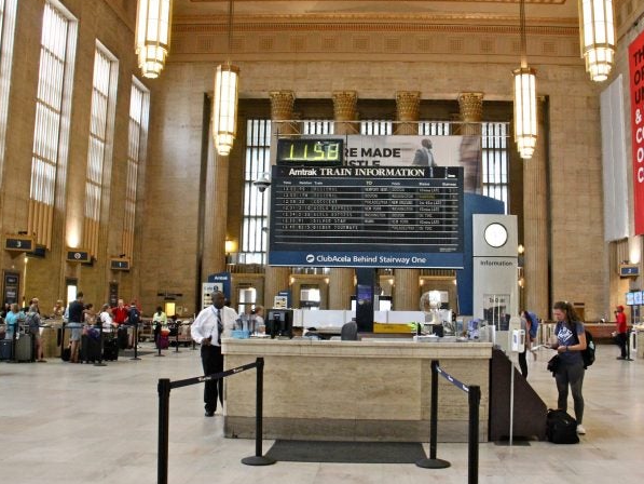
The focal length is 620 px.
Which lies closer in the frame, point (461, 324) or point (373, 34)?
point (461, 324)

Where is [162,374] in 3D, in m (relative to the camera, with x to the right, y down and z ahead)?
(-3.35, 2.78, 13.28)

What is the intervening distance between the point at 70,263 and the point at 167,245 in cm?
726

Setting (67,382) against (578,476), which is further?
(67,382)

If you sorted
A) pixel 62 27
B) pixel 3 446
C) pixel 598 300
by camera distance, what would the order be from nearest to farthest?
pixel 3 446 < pixel 62 27 < pixel 598 300

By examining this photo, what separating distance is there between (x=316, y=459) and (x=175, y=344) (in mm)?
19352

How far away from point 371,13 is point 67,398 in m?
26.0

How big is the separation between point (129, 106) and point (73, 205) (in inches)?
275

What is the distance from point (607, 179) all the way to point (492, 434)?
2591cm

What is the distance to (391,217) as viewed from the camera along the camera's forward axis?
8.35 m

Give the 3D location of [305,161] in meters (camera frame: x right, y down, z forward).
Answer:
(-0.22, -1.12, 8.74)

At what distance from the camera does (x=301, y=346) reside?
633cm

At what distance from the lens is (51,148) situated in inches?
926

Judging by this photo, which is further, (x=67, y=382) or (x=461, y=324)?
(x=67, y=382)

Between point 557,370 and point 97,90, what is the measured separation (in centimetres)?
2482

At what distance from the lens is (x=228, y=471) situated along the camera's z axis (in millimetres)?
5089

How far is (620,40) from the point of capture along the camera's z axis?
91.7ft

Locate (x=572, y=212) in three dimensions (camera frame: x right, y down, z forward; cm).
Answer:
(1219, -145, 2964)

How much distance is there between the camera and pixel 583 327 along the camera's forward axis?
677cm

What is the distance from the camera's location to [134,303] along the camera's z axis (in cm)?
2394

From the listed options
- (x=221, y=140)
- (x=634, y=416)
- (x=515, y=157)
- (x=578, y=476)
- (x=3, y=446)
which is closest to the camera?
(x=578, y=476)

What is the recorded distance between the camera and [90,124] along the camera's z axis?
25.6 m

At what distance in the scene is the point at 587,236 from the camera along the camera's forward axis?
2946 centimetres
